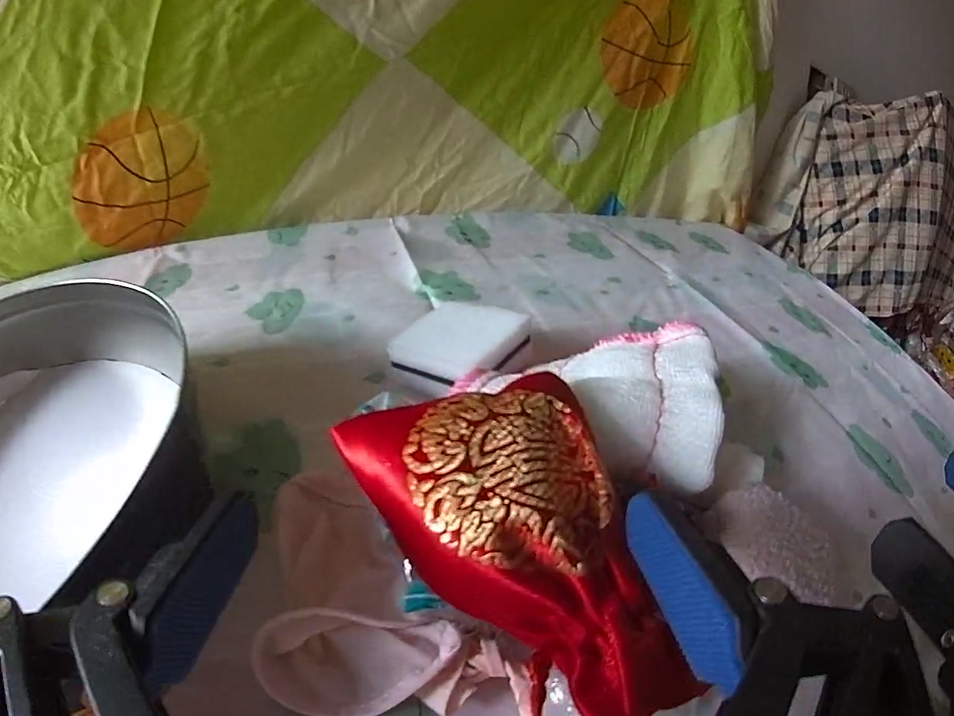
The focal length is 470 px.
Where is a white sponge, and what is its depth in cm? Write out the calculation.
Position in the image: (459, 341)
Edge pixels: (392, 367), (523, 314)
Size in pixels = √((523 − 392)² + (367 − 314)²) = 141 px
True size ≈ 7.5 cm
Distance from the camera = focal length × true size ÷ size in pixels = 470 × 7.5 ÷ 141 = 25.0 cm
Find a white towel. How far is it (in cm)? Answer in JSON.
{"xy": [655, 406], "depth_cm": 16.2}
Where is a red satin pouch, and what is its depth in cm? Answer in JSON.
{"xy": [509, 490], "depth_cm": 11.0}
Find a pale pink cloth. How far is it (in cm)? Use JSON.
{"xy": [363, 651], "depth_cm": 12.3}
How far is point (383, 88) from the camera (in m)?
0.378
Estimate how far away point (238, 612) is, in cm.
14.3
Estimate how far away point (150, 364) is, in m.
0.238
